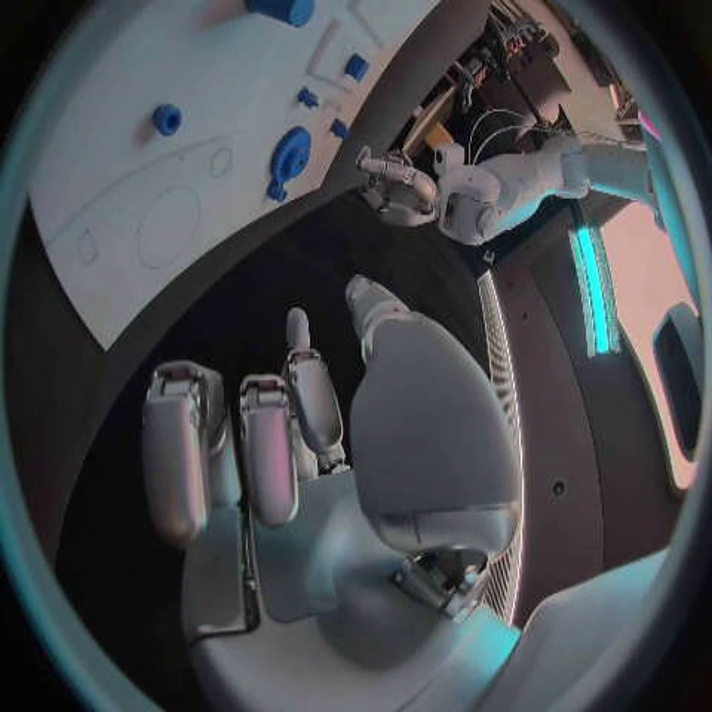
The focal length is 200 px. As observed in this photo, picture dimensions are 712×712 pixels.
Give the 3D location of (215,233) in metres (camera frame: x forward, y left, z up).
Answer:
(0.181, 0.153, 0.111)

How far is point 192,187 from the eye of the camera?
0.364ft

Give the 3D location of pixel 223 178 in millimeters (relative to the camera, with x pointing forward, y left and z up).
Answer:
(137, 119, 133)

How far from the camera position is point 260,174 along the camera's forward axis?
7.15 inches

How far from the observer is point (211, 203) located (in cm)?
14.5

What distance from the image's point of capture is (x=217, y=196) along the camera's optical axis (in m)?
0.146

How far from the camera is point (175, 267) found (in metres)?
0.150

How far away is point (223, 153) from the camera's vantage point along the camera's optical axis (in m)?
0.116

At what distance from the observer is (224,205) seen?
0.165 m

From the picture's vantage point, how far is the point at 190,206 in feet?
0.403

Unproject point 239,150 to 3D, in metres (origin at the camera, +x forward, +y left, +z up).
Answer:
(0.130, 0.102, 0.151)

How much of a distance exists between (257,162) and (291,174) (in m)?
0.050

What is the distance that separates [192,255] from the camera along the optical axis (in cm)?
16.5
